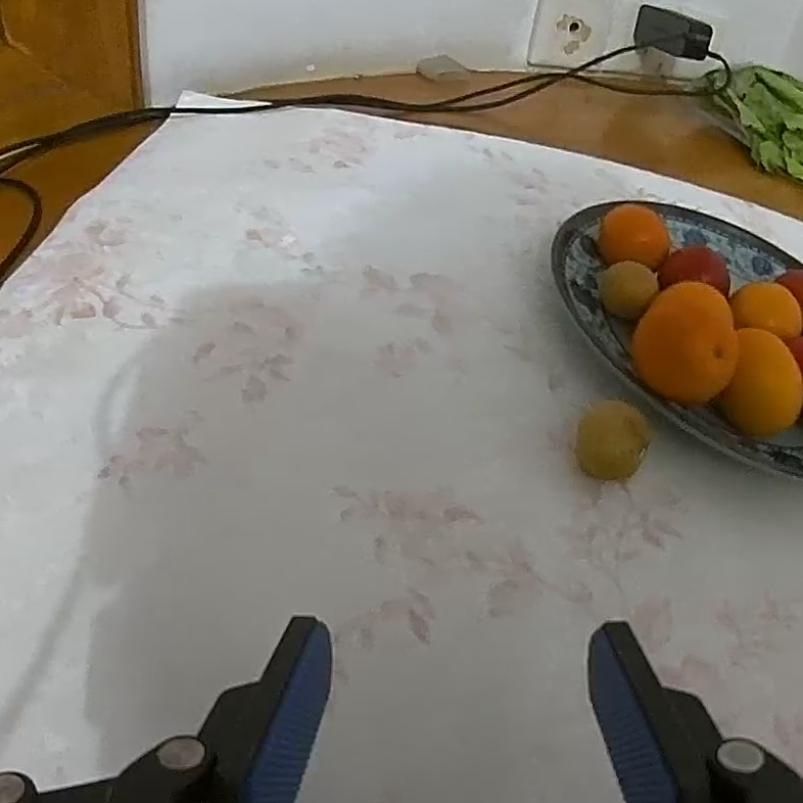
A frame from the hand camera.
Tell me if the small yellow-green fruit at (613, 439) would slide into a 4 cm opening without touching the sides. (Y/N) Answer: Y
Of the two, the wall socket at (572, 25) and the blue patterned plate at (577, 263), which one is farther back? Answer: The wall socket
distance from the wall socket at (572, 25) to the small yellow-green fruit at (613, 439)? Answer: 488 mm
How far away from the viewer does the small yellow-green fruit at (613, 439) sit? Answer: 183 mm
